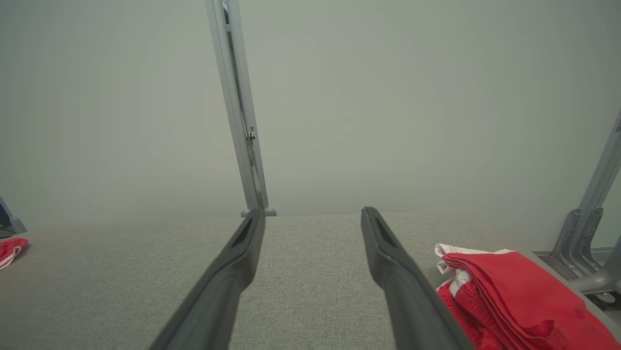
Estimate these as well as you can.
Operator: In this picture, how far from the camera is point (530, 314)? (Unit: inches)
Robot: roughly 8.0 inches
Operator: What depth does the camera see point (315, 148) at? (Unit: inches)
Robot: roughly 27.5 inches
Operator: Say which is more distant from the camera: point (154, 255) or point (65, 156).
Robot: point (65, 156)
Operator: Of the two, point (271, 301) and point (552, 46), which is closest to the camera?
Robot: point (271, 301)
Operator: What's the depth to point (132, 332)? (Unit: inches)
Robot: roughly 9.9 inches
